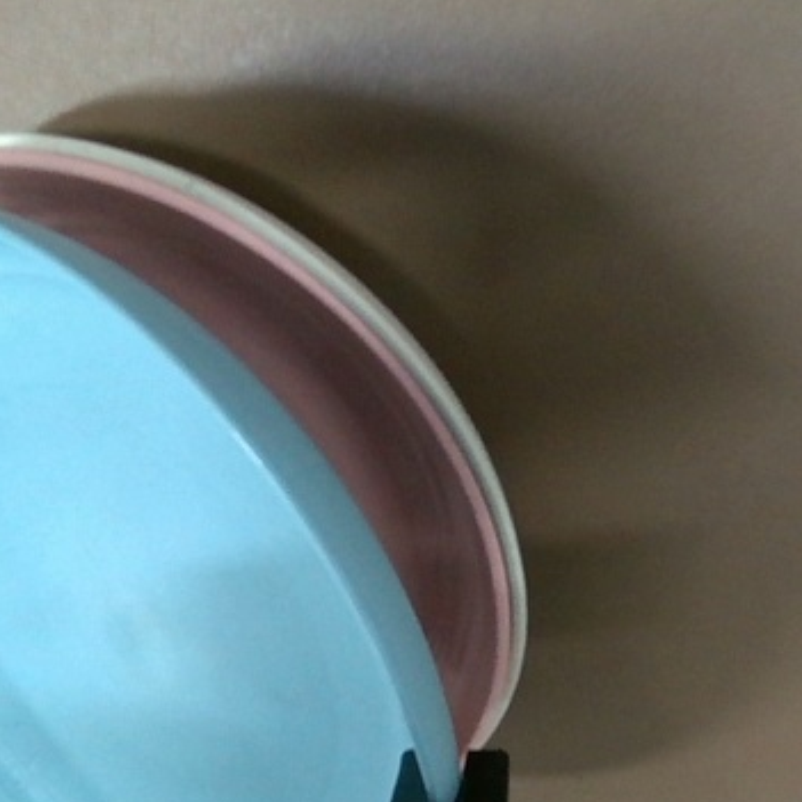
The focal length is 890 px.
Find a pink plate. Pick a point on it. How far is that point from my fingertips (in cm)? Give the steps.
Where the fingertips would meet: at (457, 794), depth ~ 16.4 cm
Pink plate: at (318, 341), depth ~ 14.3 cm
Forward = object depth - fingertip depth = 14.3 - 16.4 = -2.1 cm
Right of the fingertips ~ -2.1 cm
Down from the fingertips ~ -8.1 cm
Total distance = sqrt(forward**2 + right**2 + down**2) = sqrt((-2.1)**2 + (-2.1)**2 + (-8.1)**2) = 8.6 cm
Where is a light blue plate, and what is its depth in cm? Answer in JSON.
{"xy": [94, 611], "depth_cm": 17.0}
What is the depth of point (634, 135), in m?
0.165
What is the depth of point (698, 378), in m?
0.186
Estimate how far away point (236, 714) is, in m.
0.172
